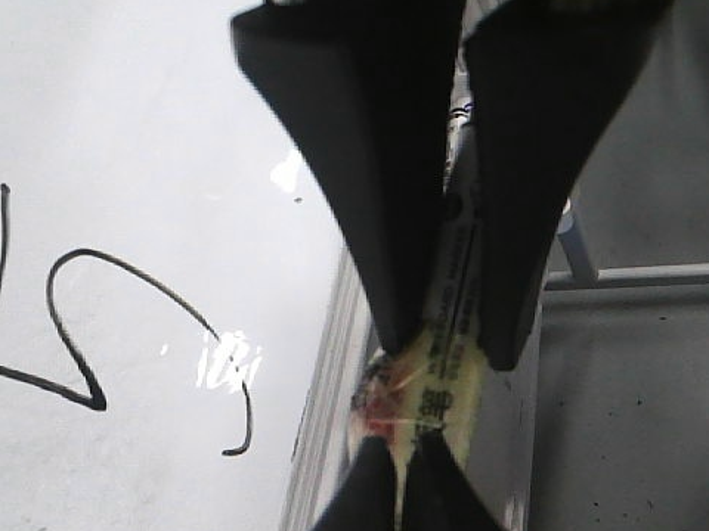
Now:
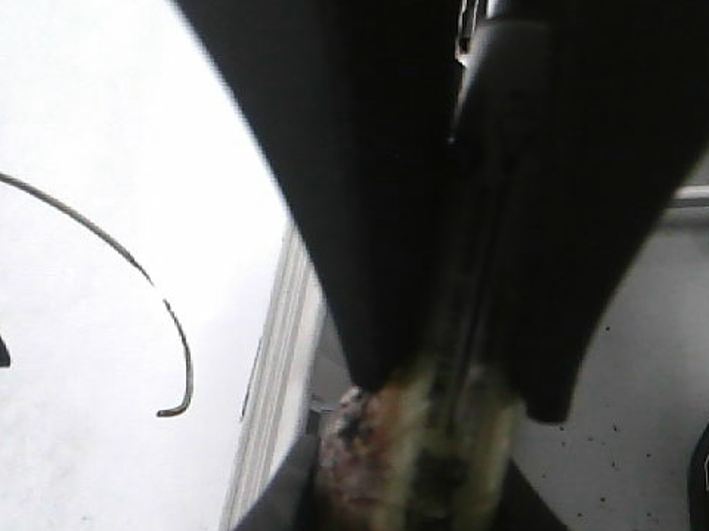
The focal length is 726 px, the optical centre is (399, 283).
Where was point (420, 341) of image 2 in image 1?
moved
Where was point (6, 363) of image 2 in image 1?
[103, 407]
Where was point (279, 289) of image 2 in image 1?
[325, 349]
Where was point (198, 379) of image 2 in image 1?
[256, 424]
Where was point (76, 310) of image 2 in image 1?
[159, 364]
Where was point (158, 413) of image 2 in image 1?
[224, 452]
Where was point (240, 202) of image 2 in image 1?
[293, 276]
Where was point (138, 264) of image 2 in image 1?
[209, 326]
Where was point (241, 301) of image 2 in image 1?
[293, 359]
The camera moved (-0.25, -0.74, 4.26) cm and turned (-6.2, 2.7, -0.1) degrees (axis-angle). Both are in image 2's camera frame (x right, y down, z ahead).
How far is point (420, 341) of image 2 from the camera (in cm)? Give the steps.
Match in image 1: it moved, so can't triangulate
Estimated depth ~ 8.8 cm
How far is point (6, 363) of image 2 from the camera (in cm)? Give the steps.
Match in image 1: (103, 407)
Lens distortion: small
Without the rotation = (103, 407) rotated by (6.2, -2.7, 0.1) degrees = (66, 328)
Parallax in x = 66 - 6 = 60 px
Pixels from centre = 66 - 399 = -333 px
Depth = (focal length * move right - pixels from centre * move ahead) / parallax = (726 * (-0.25) - (-333) * 4.26) / 60 = (-181.5 - (-1418.58)) / 60 = 1237.08 / 60 = 20.6 cm
